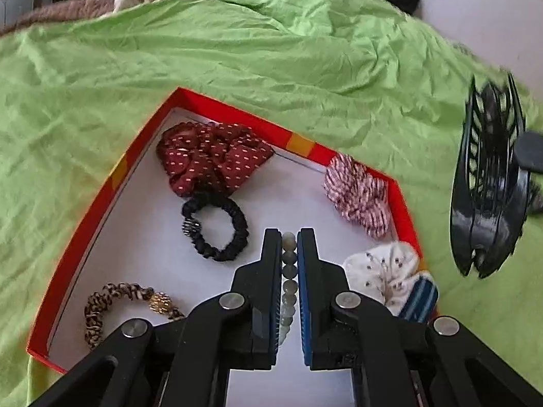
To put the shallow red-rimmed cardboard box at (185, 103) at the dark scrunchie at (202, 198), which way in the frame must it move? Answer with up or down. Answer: down
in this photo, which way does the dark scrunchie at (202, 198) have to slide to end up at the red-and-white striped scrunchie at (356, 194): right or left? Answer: right
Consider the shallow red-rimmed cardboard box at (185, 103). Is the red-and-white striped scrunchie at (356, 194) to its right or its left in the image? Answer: right
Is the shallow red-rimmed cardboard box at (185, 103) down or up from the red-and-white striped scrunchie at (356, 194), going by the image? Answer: up
